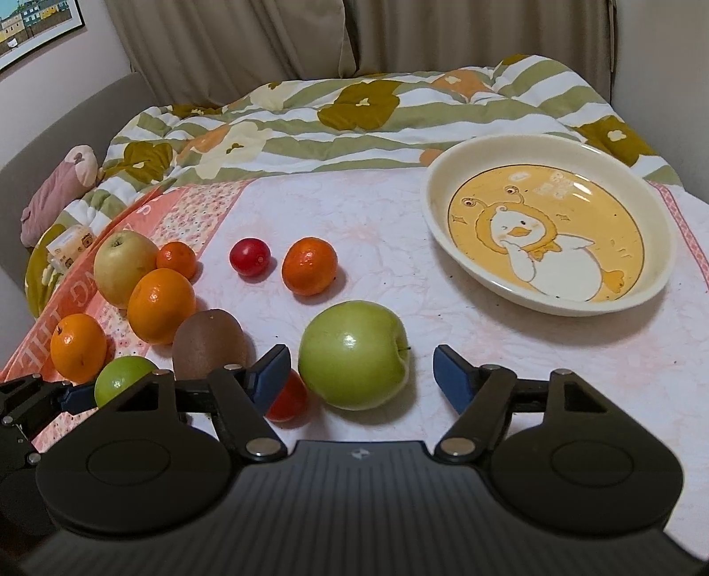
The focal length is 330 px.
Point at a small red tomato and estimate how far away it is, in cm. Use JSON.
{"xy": [249, 257], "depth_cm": 24.0}
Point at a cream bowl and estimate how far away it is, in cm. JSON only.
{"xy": [461, 162], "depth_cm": 26.3}
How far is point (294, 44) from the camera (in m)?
1.032
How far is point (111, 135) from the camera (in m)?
1.034
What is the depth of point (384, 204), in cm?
28.0
